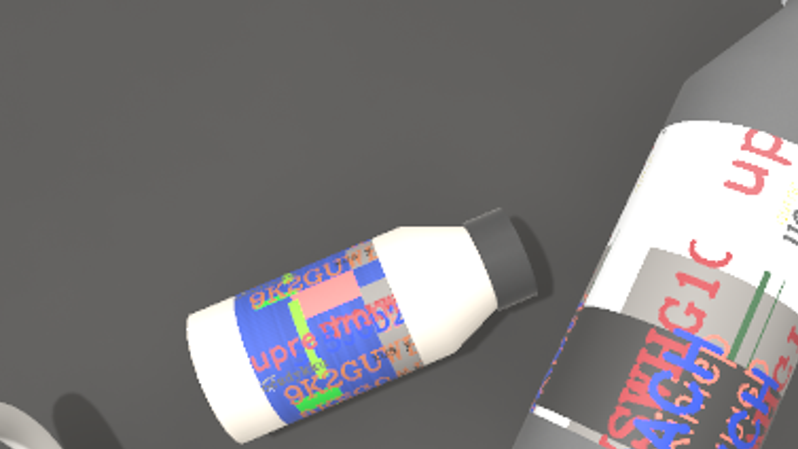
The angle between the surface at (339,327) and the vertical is 82 degrees.
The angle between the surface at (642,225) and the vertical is 31 degrees.
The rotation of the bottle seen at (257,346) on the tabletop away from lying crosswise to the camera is 22 degrees.
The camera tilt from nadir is 12 degrees.
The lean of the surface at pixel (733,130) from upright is 59 degrees.
